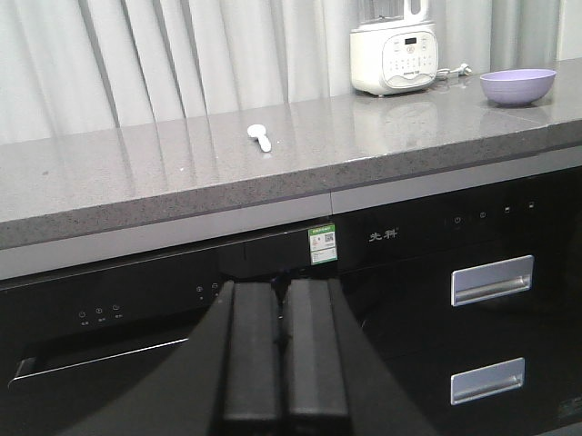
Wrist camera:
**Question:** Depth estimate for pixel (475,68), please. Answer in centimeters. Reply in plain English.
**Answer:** Its depth is about 134.7 cm.

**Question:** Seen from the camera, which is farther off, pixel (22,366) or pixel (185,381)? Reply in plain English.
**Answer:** Probably pixel (22,366).

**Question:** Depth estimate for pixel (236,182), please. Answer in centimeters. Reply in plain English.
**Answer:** The depth is 67.0 cm.

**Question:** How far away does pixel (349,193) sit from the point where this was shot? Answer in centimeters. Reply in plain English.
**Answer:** Estimated at 71.7 cm.

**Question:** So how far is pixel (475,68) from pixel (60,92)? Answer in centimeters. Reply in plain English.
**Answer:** 116.7 cm or so.

